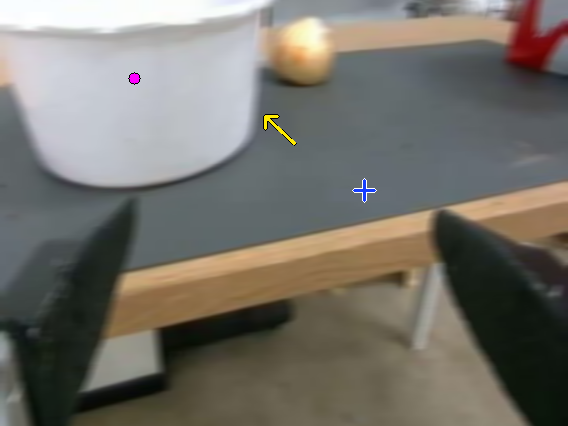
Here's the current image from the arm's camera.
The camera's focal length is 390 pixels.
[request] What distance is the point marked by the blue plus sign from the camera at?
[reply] Approx. 30.0cm.
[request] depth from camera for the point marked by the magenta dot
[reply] Approx. 24.2cm.
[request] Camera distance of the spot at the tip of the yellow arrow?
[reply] Approx. 40.7cm.
